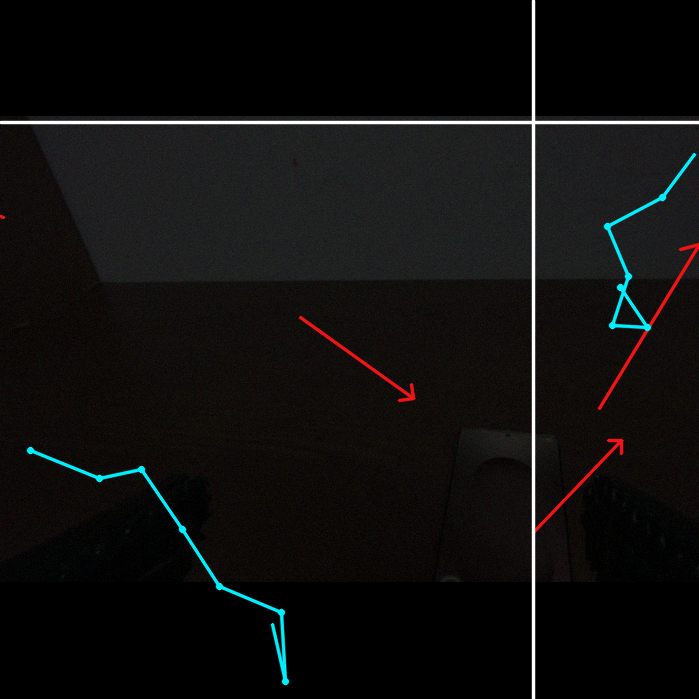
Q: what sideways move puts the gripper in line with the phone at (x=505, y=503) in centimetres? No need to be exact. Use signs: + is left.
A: -7
